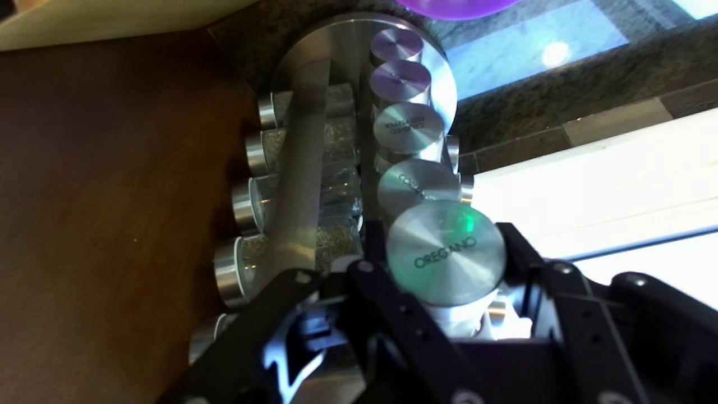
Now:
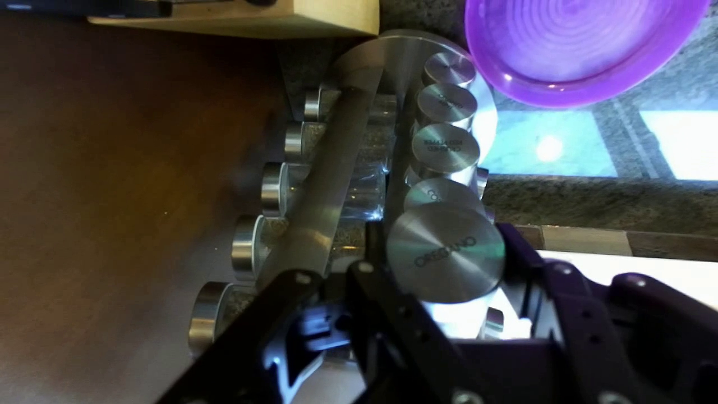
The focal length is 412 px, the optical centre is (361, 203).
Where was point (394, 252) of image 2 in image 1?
moved
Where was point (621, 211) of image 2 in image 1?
[645, 75]
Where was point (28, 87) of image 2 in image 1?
out of view
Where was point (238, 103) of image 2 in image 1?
[186, 104]
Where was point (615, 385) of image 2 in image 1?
on the gripper
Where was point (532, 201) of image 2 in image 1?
[541, 101]
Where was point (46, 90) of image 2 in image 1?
out of view
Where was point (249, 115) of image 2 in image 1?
[205, 114]
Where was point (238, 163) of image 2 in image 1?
[208, 166]
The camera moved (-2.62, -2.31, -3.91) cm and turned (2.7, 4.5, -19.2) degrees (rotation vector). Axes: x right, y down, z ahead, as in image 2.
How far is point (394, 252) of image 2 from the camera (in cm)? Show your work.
Match in image 1: it moved, so can't triangulate
Depth ~ 14.6 cm
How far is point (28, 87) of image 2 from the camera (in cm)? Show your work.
Match in image 1: out of view, so can't triangulate
Depth ~ 18.8 cm
